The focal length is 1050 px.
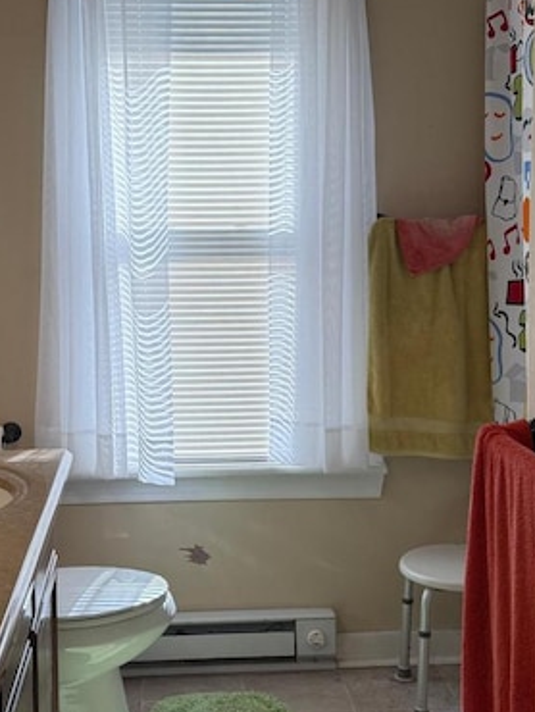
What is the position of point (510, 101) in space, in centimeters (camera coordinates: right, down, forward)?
(70, -74, 306)

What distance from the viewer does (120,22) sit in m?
2.97

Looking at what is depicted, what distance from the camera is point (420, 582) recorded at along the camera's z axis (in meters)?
2.98

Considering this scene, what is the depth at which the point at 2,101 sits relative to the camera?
302 cm

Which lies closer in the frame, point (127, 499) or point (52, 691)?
point (52, 691)

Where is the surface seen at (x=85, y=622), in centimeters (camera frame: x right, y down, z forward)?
(-43, 63, 247)

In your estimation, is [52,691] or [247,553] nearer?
[52,691]

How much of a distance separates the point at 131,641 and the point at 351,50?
5.71ft

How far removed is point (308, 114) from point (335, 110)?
78 millimetres

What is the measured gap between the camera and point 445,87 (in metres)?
3.14

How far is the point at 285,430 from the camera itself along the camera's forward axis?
3168 millimetres

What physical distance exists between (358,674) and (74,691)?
41.0 inches

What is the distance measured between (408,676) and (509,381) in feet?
3.14

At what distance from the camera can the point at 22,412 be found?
3.12 m

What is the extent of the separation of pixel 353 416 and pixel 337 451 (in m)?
0.11

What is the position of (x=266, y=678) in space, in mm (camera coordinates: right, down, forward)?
(-6, 984, 3234)

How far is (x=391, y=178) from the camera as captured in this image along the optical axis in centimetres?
316

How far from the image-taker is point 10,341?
3.10 meters

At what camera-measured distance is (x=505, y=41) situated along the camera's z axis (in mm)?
3079

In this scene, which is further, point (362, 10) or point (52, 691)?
point (362, 10)

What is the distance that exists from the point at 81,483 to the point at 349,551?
856 millimetres
